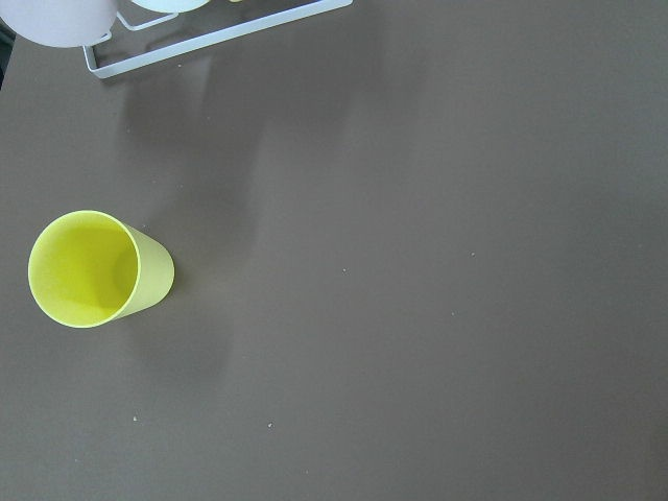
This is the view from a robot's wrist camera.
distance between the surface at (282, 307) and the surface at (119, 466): 17.9 centimeters
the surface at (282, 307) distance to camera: 38.3 centimeters
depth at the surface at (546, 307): 36.9 centimeters
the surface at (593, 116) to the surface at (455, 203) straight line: 12.7 centimeters
